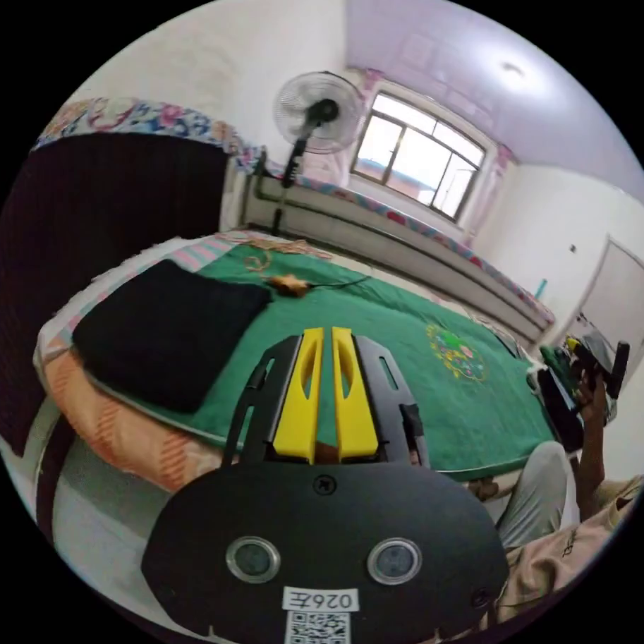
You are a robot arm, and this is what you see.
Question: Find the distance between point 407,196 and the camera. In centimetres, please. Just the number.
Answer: 243.5

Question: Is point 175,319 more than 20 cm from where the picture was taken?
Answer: yes

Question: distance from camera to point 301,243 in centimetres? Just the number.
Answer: 78.7

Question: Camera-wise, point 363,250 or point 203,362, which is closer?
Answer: point 203,362

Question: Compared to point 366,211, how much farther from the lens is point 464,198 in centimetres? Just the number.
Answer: 123.0

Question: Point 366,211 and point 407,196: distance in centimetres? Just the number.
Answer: 199.9

